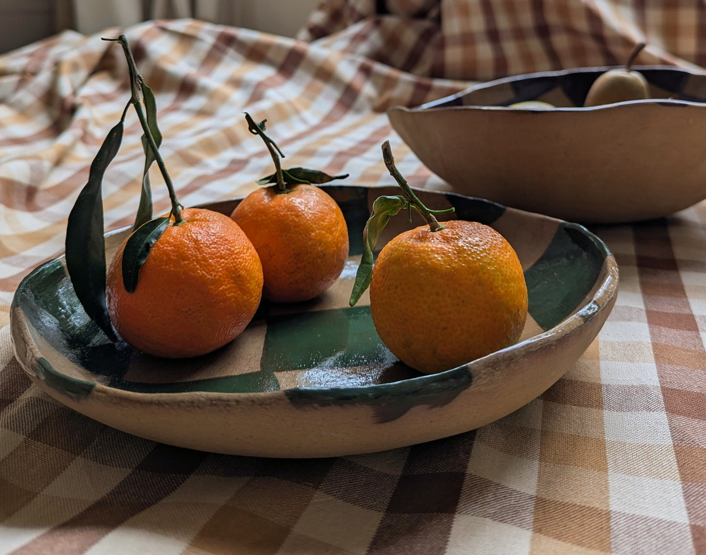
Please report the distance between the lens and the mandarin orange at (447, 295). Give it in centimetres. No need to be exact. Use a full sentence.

The camera is separated from the mandarin orange at (447, 295) by 39 cm.

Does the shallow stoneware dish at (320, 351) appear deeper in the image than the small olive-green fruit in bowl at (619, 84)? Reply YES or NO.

NO.

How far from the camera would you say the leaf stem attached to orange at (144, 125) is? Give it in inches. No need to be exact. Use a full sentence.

The leaf stem attached to orange at (144, 125) has a depth from the camera of 17 in.

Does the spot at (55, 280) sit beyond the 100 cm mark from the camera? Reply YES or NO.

NO.

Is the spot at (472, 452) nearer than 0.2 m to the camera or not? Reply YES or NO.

NO.

